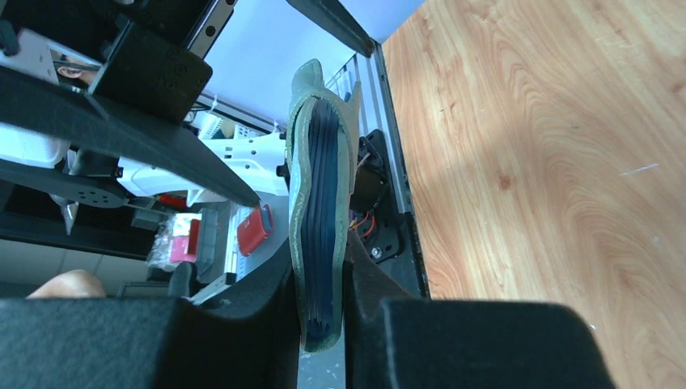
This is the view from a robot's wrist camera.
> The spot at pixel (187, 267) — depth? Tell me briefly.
The spot at pixel (187, 267) is at a depth of 191.5 cm.
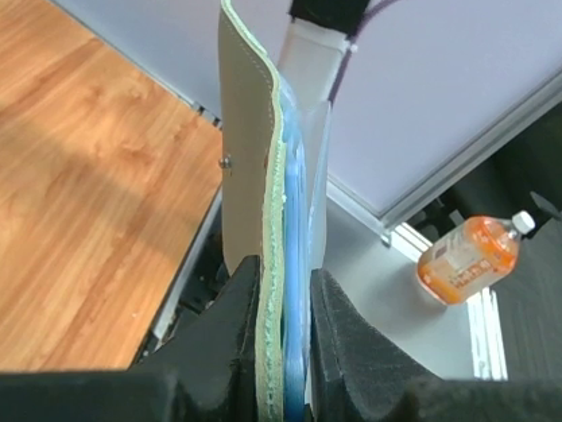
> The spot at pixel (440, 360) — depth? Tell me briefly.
The spot at pixel (440, 360) is at a depth of 89.3 cm.
